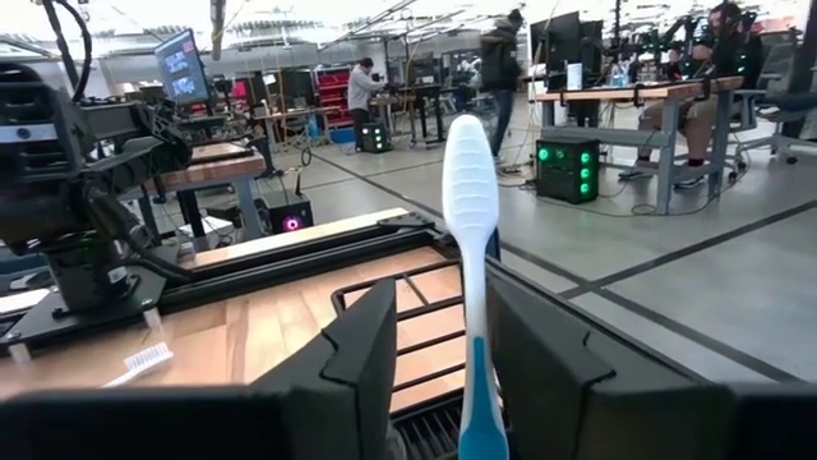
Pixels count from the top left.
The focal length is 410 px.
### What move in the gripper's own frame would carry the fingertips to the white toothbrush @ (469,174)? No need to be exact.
1 centimetre right / 3 centimetres up / 2 centimetres forward

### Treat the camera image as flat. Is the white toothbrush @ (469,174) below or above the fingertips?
above

